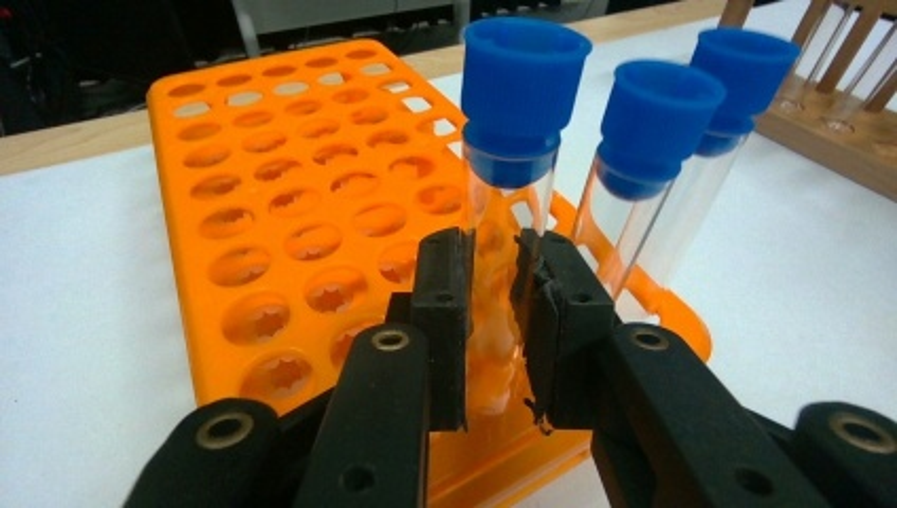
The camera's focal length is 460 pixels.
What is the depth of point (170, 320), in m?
0.182
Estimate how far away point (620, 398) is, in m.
0.065
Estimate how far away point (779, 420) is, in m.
0.153
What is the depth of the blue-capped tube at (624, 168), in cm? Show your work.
Actual size ≈ 3.1 cm
Opposite edges: (584, 247), (678, 66)
Size in pixels = sqrt((678 - 584)^2 + (247 - 66)^2) = 204 px
Distance from the camera = focal length * actual size / size in pixels = 460 * 3.1 / 204 = 7.0 cm
